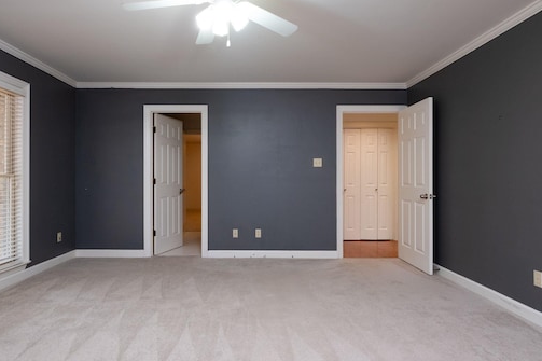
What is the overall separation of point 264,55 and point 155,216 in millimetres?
2653

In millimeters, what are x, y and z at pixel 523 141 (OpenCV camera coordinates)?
(2032, -317, 2715)

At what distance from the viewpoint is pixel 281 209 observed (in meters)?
4.47

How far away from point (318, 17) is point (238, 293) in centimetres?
255

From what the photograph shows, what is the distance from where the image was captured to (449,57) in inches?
140

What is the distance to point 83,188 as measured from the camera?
427 centimetres

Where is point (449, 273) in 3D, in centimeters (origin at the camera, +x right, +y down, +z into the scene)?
(194, 101, 361)

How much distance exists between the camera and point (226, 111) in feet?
14.5

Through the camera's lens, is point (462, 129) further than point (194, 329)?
Yes

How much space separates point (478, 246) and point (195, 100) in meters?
3.73

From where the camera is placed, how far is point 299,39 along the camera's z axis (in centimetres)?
300

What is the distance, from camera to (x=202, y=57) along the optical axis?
3.37 metres

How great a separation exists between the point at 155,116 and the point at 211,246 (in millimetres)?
2013

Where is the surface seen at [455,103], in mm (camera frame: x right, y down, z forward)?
(1963, -824, 3537)

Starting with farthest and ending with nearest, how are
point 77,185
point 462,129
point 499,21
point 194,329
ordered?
point 77,185, point 462,129, point 499,21, point 194,329

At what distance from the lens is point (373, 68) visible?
12.7ft

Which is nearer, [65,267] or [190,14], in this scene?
[190,14]

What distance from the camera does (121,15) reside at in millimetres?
2473

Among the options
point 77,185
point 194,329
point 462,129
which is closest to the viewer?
point 194,329

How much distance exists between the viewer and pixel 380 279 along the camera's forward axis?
11.7ft

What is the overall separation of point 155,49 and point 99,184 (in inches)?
86.9

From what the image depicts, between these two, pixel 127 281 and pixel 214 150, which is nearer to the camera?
pixel 127 281

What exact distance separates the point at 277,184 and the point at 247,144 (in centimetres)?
71
